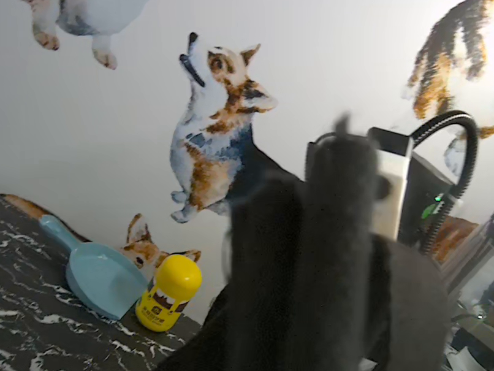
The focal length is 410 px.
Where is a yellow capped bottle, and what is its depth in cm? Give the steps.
Location: (167, 298)
Endpoints: (149, 330), (189, 257)
Size in pixels = √((189 - 149)² + (330 - 257)²) = 83 px
Physical size ≈ 13.2 cm
Depth = focal length · physical size / size in pixels = 410 · 13.2 / 83 = 65.2 cm
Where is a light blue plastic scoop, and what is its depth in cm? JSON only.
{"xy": [95, 278], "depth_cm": 70.5}
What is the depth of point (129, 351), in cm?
64.2
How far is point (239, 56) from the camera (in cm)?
67.3
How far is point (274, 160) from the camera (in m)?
0.734
